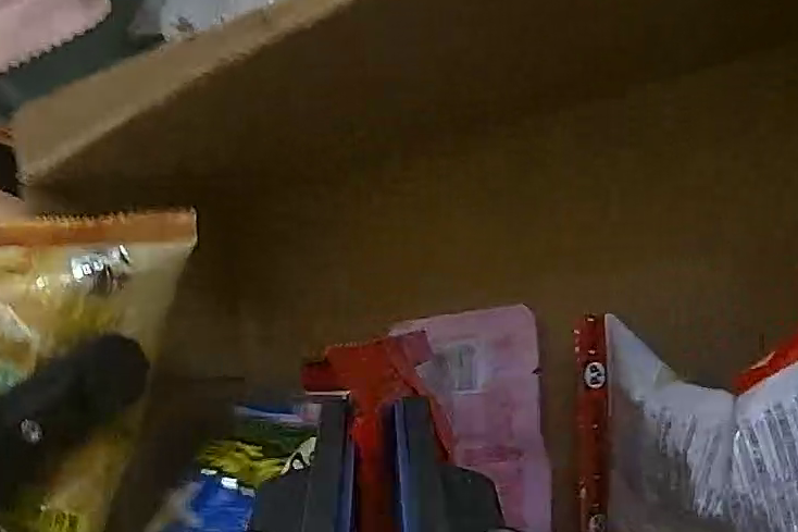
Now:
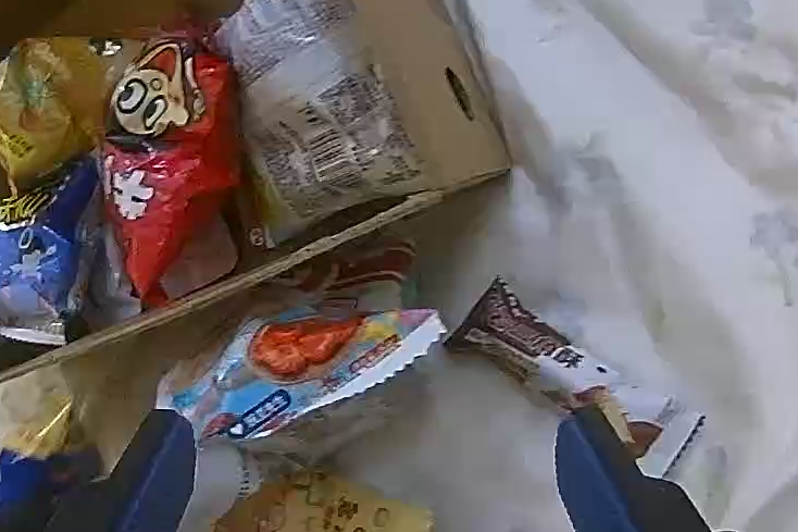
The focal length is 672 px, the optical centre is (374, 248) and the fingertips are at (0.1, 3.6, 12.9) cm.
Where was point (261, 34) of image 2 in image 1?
[767, 487]
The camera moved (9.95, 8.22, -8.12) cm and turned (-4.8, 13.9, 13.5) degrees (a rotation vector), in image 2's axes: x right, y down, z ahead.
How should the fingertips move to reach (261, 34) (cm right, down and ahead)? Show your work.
In image 1: (767, 487)
Lens distortion: too large to triangulate
Depth by eye ≈ 20.8 cm
Right of the camera ≈ -3.7 cm
Down from the camera ≈ -6.9 cm
From the fingertips = (right, down, depth) − fingertips = (-3.7, -6.9, 20.8) − (0.1, 3.6, 12.9) = (-3.8, -10.5, 7.9) cm
Would the fingertips close on that exact spot? no
